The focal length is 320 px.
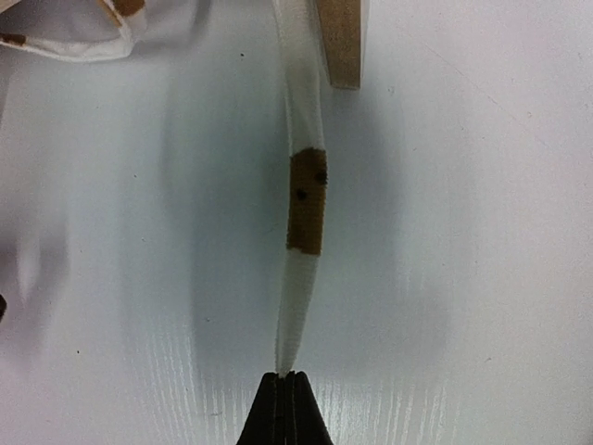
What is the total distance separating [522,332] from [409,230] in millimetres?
75

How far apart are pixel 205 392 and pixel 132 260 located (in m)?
0.07

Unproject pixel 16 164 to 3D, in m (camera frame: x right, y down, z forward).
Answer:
(-0.167, -0.036, 0.142)

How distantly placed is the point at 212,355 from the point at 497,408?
13.6 cm

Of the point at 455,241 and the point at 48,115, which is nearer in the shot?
the point at 455,241

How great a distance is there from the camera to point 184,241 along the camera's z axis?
129 mm

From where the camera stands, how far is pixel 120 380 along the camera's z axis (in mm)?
130

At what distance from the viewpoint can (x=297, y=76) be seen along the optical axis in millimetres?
126

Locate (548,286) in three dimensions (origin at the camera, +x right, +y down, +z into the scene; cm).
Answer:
(11.9, 2.9, 11.1)

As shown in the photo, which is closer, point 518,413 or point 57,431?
point 518,413

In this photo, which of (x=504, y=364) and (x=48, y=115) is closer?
(x=504, y=364)

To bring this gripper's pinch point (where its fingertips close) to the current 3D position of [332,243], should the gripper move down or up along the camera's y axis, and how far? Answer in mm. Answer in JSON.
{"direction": "up", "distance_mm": 44}

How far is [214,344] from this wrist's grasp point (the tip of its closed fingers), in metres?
0.04

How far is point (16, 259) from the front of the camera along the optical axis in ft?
0.46

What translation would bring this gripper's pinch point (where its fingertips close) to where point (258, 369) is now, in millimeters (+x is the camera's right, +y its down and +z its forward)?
(-13, 9, 30)

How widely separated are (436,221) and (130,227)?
0.431 feet

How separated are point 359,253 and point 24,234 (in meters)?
0.18

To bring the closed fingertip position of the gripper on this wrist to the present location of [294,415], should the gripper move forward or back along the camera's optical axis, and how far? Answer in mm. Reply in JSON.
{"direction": "back", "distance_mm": 24}

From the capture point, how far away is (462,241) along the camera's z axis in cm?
11.7

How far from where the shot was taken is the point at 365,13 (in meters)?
0.12

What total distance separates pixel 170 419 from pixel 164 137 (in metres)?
0.13

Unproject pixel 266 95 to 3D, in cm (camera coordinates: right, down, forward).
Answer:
(-1.0, -5.4, 12.7)

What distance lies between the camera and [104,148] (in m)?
0.14

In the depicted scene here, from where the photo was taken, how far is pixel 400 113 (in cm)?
12.1

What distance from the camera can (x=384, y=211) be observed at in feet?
0.40
